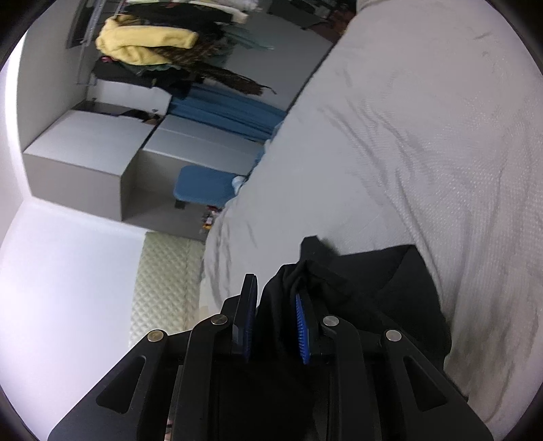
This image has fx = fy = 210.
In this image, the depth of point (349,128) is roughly 1.4 ft.
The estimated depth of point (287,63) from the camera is 5.4 ft.
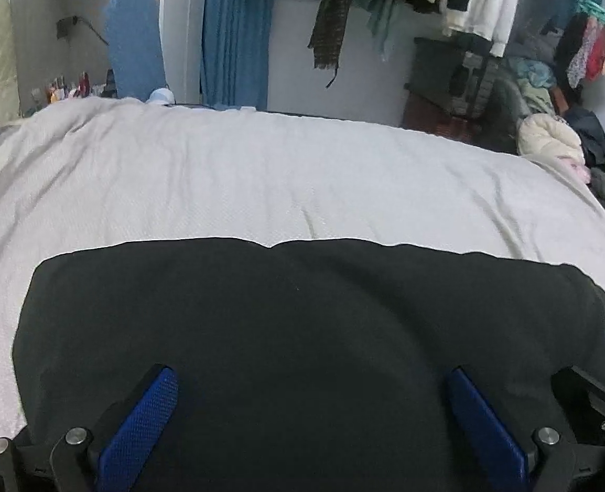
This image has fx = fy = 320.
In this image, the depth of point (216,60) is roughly 5.6 ft.
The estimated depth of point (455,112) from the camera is 5.2 ft.
